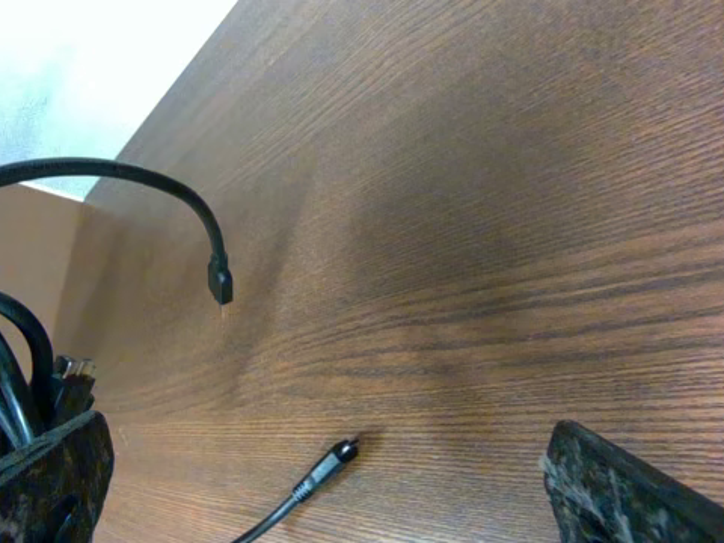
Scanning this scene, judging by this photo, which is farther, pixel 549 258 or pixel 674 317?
pixel 549 258

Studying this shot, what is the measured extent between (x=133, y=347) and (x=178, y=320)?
0.11m

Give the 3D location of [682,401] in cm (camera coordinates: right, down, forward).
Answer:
(9.1, 3.7, 14.4)

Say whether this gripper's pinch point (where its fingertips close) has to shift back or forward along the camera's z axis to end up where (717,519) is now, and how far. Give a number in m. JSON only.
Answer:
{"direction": "back", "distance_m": 0.033}

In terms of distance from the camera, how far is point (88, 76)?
0.60 metres

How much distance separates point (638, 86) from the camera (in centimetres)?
17.5

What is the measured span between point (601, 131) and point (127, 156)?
2.337ft

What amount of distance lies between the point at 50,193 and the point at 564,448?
1006 mm

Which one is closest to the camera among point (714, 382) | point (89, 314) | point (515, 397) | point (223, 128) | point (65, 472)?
point (65, 472)

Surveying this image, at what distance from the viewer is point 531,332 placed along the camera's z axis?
18.2 centimetres

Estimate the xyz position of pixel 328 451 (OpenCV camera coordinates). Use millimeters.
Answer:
(-17, 89, 242)

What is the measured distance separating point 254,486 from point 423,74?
251 mm

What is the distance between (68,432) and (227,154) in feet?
1.27

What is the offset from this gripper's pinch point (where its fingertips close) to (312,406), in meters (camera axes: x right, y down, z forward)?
(-0.021, 0.038, 0.168)

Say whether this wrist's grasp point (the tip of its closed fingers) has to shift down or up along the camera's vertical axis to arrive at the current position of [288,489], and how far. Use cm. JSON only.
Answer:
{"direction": "down", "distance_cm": 8.3}

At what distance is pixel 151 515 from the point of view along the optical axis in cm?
37.6

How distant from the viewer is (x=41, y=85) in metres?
0.61

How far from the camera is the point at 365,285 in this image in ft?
0.83

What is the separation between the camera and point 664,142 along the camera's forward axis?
0.16 metres

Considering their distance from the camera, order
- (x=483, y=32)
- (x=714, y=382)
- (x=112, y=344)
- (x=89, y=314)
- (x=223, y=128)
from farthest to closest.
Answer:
(x=89, y=314), (x=112, y=344), (x=223, y=128), (x=483, y=32), (x=714, y=382)

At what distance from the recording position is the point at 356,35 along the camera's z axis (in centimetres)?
31.8

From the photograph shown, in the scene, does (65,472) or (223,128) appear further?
(223,128)

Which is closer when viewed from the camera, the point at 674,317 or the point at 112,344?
the point at 674,317

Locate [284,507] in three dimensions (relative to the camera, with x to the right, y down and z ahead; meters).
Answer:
(-0.041, 0.124, 0.254)

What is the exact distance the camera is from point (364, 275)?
10.14 inches

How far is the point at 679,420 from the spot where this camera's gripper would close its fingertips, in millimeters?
108

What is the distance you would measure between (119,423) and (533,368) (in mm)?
441
